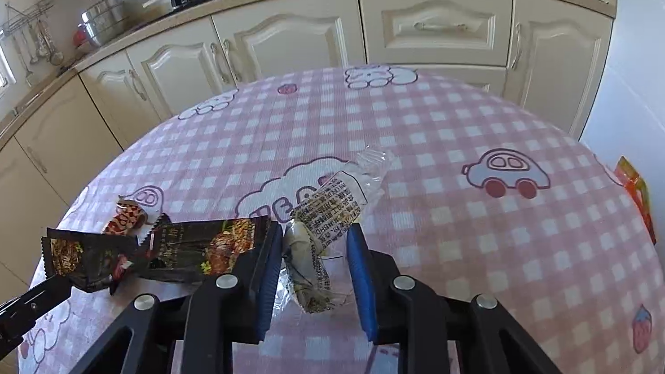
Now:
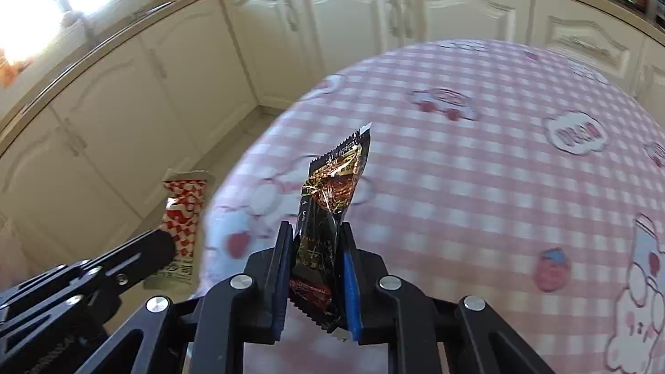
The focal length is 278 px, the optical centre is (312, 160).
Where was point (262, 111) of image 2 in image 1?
hidden
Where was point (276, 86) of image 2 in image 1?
hidden
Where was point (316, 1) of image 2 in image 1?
[154, 66]
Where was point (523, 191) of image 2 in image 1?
hidden
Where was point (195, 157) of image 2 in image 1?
hidden
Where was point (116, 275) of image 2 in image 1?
on the gripper
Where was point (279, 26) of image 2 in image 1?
[132, 98]
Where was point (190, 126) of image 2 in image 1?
hidden
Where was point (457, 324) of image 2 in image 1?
on the gripper
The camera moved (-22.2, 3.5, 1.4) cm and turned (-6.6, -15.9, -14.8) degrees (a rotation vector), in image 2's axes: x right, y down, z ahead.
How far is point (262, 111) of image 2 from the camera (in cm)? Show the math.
In image 1: hidden, so can't triangulate
Depth by eye ~ 157.3 cm
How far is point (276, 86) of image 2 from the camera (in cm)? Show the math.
In image 1: hidden, so can't triangulate
Depth by eye ~ 135.3 cm
